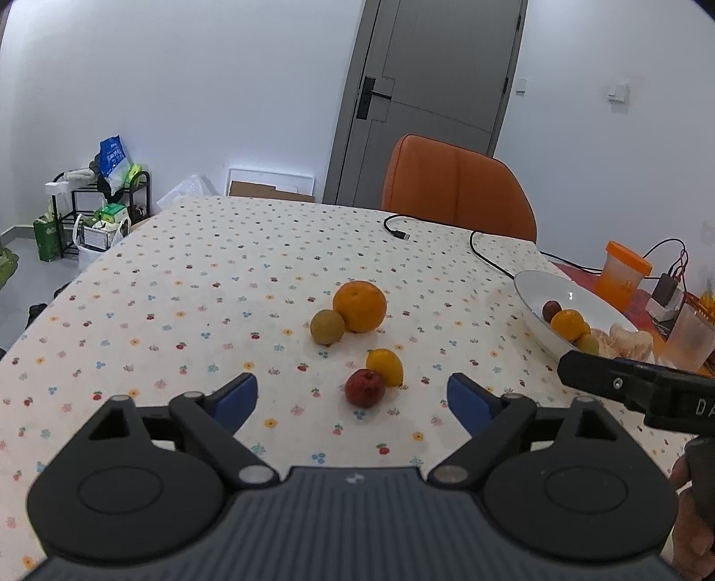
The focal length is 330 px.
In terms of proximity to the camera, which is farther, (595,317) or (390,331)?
(595,317)

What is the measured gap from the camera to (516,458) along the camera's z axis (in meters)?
0.061

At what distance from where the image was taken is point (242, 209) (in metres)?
0.465

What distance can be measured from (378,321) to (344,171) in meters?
1.523

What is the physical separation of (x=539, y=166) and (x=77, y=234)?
2224mm

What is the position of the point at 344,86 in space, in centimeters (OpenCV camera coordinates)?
(-5.6, -105.0, 140.5)

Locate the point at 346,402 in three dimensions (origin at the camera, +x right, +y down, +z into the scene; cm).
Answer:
(-0.6, 6.5, 20.2)

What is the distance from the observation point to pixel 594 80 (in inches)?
32.95

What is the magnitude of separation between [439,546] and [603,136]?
1.375 metres

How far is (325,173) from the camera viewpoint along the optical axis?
5.382 feet

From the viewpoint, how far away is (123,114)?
1260mm

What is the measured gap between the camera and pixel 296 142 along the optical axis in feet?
5.035

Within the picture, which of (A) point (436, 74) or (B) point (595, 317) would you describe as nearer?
(B) point (595, 317)

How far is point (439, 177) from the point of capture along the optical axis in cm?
70.9

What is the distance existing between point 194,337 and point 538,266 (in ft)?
1.825

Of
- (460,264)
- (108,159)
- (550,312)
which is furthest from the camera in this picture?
(108,159)

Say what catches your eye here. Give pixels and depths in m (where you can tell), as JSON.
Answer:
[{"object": "orange chair", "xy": [455, 187], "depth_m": 0.751}, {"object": "orange-lidded cup", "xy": [624, 275], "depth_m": 0.431}, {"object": "black cable", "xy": [487, 261]}, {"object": "small yellow-orange fruit", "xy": [385, 366], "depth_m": 0.214}, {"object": "brown-green round fruit", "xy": [327, 328], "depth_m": 0.238}, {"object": "dark red fruit", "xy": [365, 386], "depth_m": 0.194}]

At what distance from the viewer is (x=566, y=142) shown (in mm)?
1071
